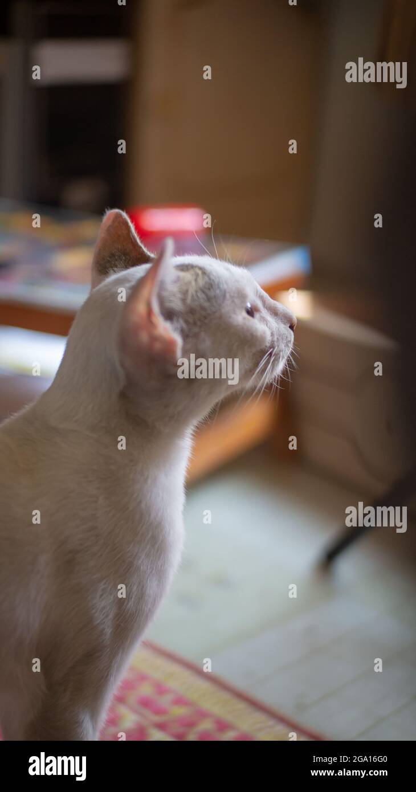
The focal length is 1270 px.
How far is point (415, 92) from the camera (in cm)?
182.2
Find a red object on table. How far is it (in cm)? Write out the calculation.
Location: (168, 223)
Edges: (130, 219), (206, 228)
Span in pixels = √((206 − 130)² + (228 − 219)²) = 77 px
Physical span ≈ 16.0 cm
Depth = focal length × physical span ÷ span in pixels = 1270 × 16.0 ÷ 77 = 263.9 cm
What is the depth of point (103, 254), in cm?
156.6
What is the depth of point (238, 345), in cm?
146.7
